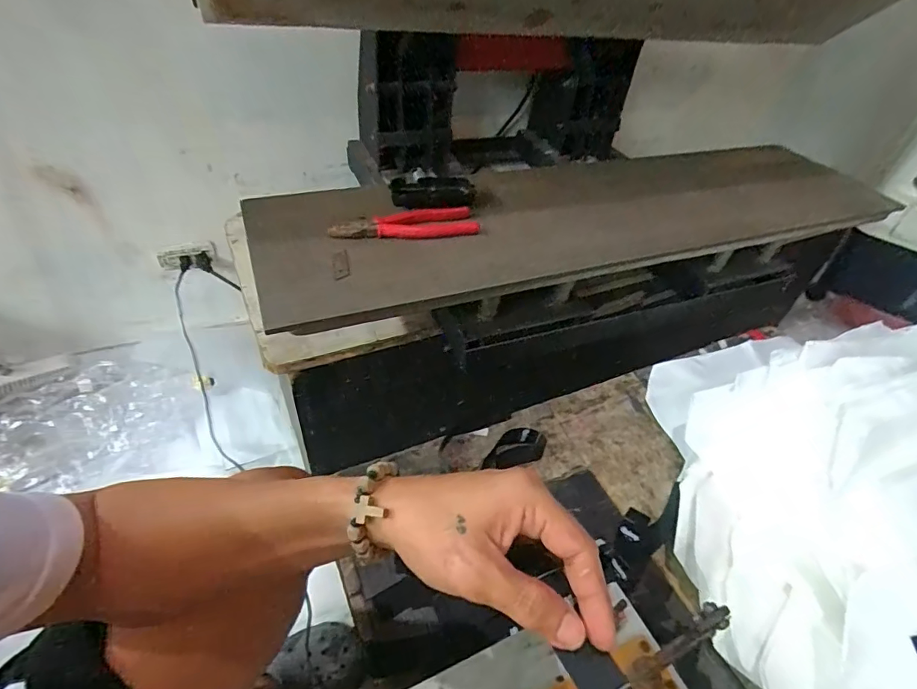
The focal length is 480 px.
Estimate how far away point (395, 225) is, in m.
0.587
